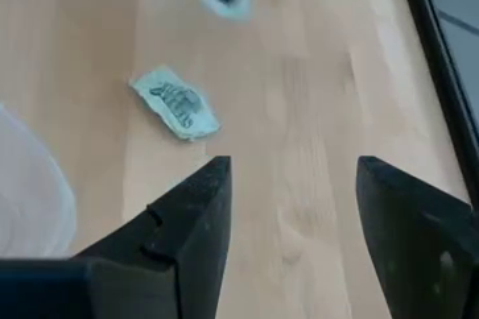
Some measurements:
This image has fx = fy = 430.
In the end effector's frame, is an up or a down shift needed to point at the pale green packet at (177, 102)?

It's down in the gripper's frame.

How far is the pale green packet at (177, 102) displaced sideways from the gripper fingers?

Estimate: 54 mm left.

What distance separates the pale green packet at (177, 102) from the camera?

249 mm or so.

